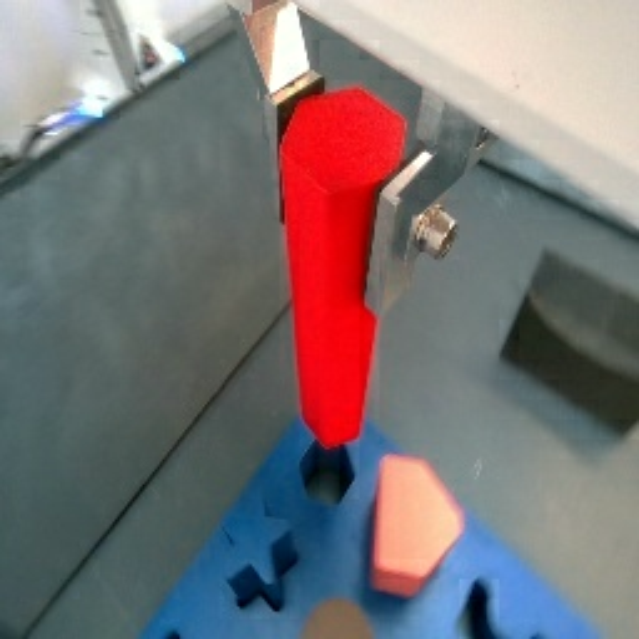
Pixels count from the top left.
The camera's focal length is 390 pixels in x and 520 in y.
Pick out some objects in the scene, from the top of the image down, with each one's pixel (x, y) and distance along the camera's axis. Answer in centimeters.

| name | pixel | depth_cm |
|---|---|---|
| dark gray block | [575, 330] | 40.9 |
| pink plastic block | [418, 520] | 23.4 |
| blue shape sorting board | [280, 552] | 24.7 |

